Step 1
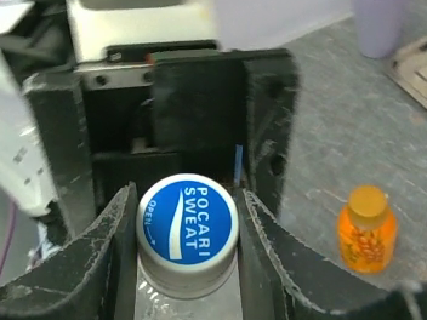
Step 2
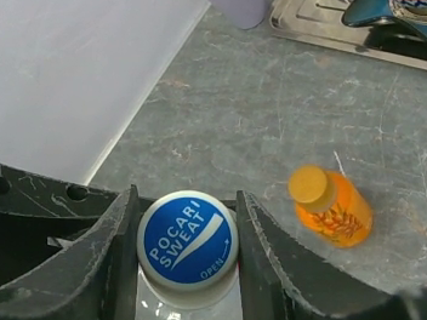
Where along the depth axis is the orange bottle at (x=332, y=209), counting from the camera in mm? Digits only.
454
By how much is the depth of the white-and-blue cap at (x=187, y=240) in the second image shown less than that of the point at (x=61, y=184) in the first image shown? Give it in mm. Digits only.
73
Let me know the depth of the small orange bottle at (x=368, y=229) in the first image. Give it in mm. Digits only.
504
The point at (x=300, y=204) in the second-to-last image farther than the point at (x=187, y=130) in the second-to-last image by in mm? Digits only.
434
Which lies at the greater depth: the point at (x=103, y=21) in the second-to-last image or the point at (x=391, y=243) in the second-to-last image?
point at (x=391, y=243) in the second-to-last image
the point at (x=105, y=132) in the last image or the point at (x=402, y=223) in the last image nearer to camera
point at (x=402, y=223) in the last image
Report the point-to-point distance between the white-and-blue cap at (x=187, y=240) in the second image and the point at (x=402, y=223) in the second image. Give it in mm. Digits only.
437
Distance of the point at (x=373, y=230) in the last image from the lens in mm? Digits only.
515
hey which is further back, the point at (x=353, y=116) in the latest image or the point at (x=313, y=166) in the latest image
point at (x=353, y=116) in the latest image
